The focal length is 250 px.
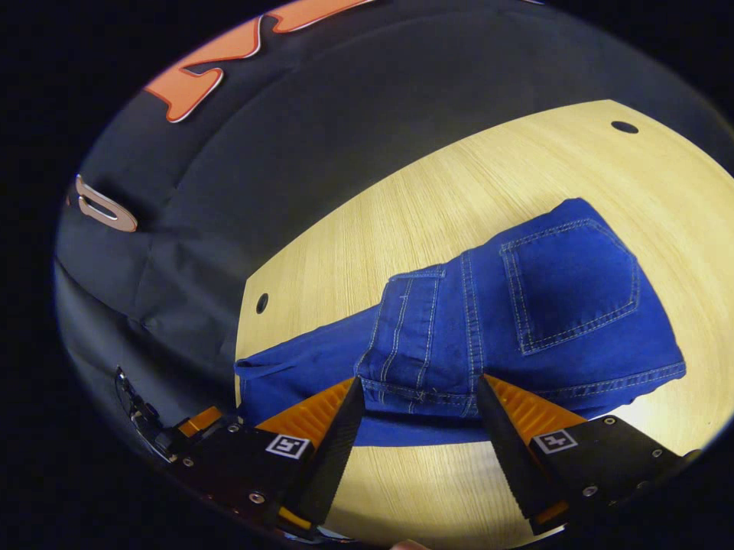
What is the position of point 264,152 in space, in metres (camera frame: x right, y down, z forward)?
(-0.183, -0.229, 0.337)

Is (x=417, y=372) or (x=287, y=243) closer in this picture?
(x=417, y=372)

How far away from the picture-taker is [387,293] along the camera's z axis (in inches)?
11.36

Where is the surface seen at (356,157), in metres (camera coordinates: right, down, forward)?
(-0.027, -0.237, 0.394)

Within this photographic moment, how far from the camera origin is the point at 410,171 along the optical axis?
42.1 cm

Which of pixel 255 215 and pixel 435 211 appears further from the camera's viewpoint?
pixel 255 215

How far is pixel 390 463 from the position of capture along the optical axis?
7.72 inches

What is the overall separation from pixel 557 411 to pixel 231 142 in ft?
1.651

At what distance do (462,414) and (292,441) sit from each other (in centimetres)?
15.0

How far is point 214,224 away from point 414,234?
430 millimetres

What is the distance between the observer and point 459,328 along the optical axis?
0.199 metres

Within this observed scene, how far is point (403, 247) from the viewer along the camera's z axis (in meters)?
0.335

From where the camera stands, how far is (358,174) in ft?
1.420

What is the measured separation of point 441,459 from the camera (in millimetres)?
169

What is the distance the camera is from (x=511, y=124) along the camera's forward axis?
12.74 inches

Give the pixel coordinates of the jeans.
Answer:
[502,321]

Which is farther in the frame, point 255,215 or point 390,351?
point 255,215

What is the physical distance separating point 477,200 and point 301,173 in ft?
1.007
